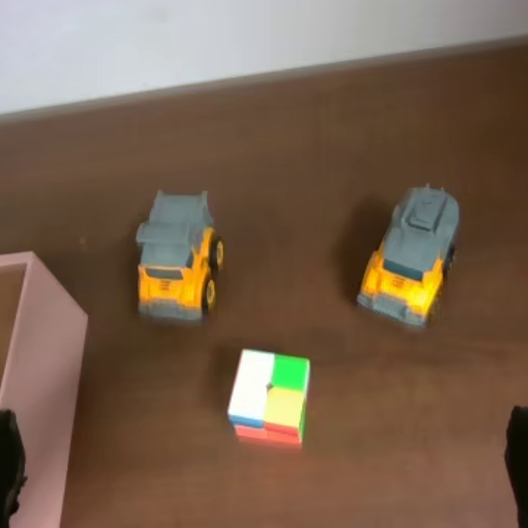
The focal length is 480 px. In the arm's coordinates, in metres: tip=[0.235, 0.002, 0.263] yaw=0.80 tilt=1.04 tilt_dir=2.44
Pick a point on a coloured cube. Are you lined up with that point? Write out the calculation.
Coloured cube: at (273, 374)
Going straight down, the gripper lands: below the image
Gap right in the image ≈ -0.010 m
Gap up in the image ≈ 0.103 m
Image right, in the arm's axes = (cos(yaw), sin(yaw)) = (cos(0.80), sin(0.80)) = (0.697, 0.717)
Image up, in the arm's axes = (-sin(yaw), cos(yaw)) = (-0.717, 0.697)
Move = gap right * image right + gap up * image up = -0.010 * (0.697, 0.717) + 0.103 * (-0.717, 0.697) = (-0.081, 0.065) m
Goal = tip + move = (0.235, 0.002) + (-0.081, 0.065) = (0.154, 0.067) m
Length of the move = sqrt((-0.081)^2 + 0.065^2) = 0.104 m
Lined up (within 0.02 m)? 0.104 >= 0.02, so no
